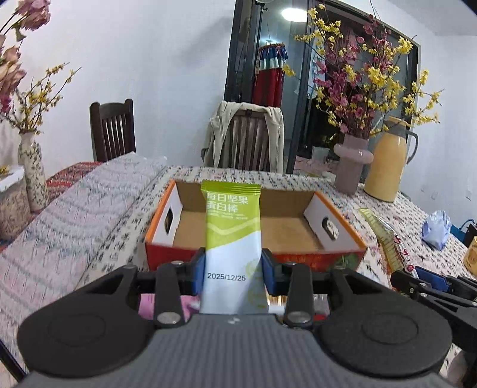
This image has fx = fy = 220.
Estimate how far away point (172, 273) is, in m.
0.088
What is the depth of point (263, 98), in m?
1.498
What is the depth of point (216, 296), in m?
0.121
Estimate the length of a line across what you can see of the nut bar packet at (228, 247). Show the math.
Actual span ≈ 3.8 cm
Opposite edges: (205, 247), (261, 247)
Span in pixels = 261 - 205 = 56 px
